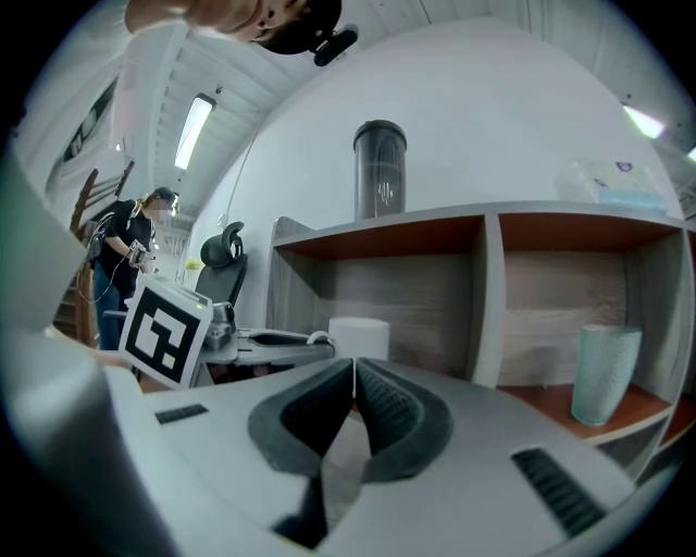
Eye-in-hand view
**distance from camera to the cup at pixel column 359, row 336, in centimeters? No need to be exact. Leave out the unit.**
18

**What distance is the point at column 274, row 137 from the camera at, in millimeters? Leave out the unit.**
759

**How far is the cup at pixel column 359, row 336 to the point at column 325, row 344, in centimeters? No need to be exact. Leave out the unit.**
4

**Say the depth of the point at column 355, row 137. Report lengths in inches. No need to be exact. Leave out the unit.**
9

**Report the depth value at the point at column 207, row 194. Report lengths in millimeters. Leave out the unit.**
2303

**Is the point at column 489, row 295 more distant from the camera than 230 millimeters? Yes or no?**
No

